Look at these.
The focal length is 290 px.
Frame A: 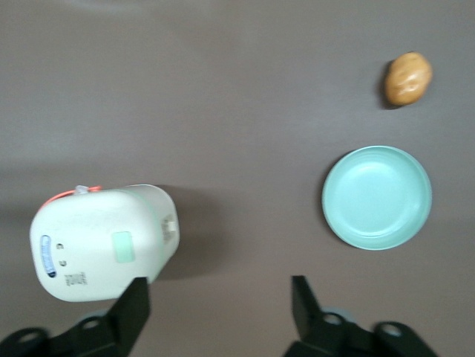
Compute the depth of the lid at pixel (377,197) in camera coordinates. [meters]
Depth: 0.554 m.

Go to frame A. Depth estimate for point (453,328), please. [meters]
The depth is 0.571 m.

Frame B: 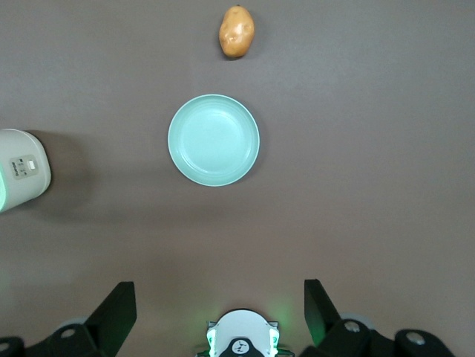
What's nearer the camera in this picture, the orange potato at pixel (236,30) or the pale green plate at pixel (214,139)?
That's the orange potato.

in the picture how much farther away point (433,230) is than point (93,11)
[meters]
0.093 m, approximately.

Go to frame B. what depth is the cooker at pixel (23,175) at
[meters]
0.565 m or so.

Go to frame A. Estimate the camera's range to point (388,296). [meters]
I'd say 0.574 m.

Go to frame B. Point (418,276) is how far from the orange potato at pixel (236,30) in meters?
~0.711 m

